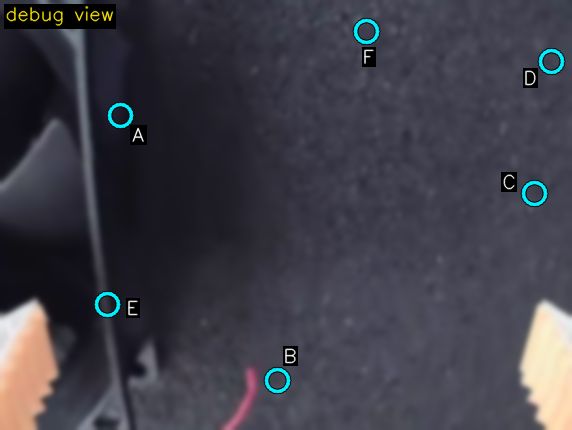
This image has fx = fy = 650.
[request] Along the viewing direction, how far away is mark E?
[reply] Around 103 millimeters.
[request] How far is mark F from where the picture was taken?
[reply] Around 124 millimeters.
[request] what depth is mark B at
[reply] Around 142 millimeters.
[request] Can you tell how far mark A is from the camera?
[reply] Around 121 millimeters.
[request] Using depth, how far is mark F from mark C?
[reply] Around 50 millimeters.
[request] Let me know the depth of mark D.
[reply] Around 125 millimeters.
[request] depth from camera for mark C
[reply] Around 132 millimeters.
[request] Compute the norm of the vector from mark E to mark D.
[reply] Around 101 millimeters.
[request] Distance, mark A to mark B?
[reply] Around 68 millimeters.
